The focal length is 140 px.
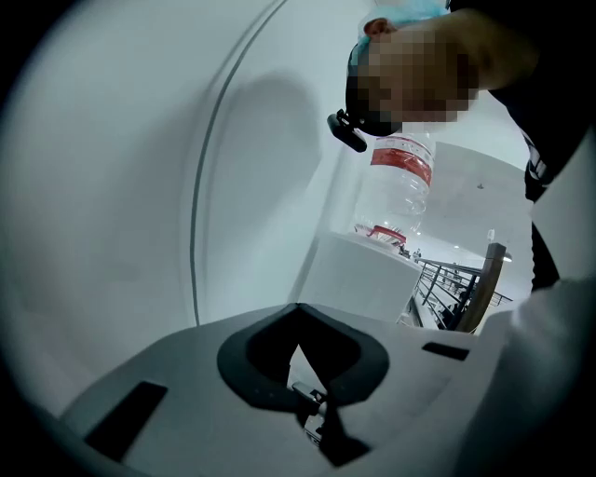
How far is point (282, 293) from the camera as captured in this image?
1.209 feet

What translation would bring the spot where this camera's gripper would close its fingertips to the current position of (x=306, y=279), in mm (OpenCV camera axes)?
(17, 76, 304)

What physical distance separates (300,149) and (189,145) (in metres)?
0.189

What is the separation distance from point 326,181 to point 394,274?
28.0 cm

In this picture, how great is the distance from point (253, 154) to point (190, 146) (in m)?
0.086

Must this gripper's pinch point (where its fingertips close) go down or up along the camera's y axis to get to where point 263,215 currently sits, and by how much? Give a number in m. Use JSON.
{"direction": "up", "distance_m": 0.090}

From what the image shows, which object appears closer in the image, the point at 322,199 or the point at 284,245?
the point at 284,245

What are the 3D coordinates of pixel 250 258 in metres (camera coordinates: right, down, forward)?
(-0.087, 0.038, 0.242)

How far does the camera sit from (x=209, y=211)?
16.1cm

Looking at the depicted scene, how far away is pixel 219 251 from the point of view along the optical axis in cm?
19.0

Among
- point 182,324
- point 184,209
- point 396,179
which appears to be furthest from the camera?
point 396,179

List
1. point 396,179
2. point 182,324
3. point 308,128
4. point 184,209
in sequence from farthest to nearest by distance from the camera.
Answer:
point 396,179 > point 308,128 > point 182,324 > point 184,209

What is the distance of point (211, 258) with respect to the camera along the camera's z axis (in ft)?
0.603

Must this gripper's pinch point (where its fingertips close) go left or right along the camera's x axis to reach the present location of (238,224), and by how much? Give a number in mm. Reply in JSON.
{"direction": "left", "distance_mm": 98}

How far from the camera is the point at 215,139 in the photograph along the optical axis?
0.132 meters

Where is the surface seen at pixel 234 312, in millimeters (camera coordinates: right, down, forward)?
(-130, 154, 251)

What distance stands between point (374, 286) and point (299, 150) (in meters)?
0.338

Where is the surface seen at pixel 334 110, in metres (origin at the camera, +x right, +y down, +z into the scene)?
(0.089, -0.313, 0.271)

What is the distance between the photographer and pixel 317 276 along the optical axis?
396 millimetres

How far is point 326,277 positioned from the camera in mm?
378

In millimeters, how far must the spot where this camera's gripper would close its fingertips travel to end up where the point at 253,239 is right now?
159

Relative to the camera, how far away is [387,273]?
0.284 metres

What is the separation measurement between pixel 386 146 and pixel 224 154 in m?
0.396

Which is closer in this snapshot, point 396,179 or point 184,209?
point 184,209

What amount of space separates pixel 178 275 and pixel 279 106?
0.287m

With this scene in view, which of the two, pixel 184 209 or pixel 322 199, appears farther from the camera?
pixel 322 199

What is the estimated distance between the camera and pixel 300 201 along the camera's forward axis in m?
0.296
